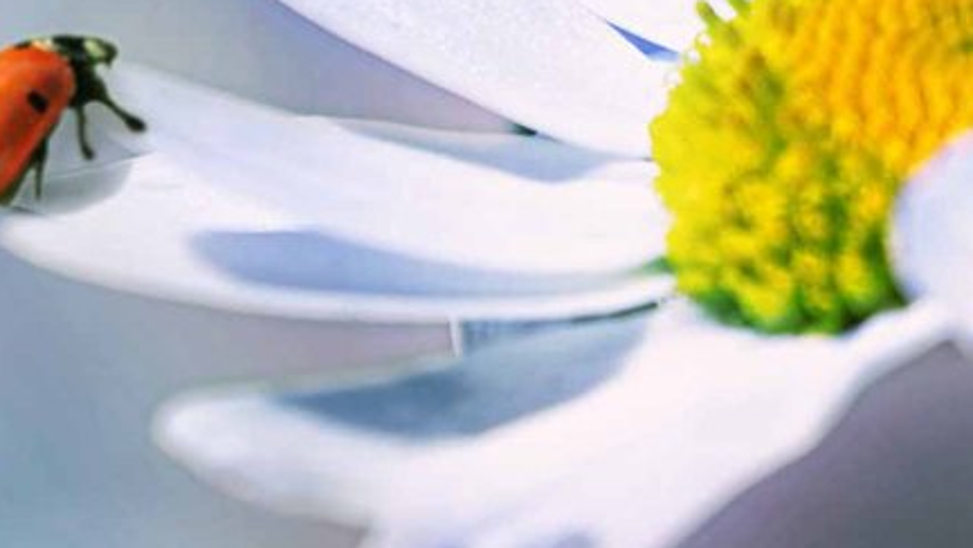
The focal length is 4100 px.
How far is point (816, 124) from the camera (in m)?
0.135
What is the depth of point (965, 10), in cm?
13.7
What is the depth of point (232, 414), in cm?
11.6
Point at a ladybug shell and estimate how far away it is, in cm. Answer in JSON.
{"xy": [7, 115], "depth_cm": 14.5}
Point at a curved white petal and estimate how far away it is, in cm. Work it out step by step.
Pixel: (275, 254)
Endpoints: (5, 221), (659, 295)
Size in the image = sqrt((659 - 5)^2 + (295 - 221)^2) = 658 px
Real size ≈ 2.1 cm
Depth = focal length * real size / size in the image = 4100 * 2.1 / 658 = 13.1 cm
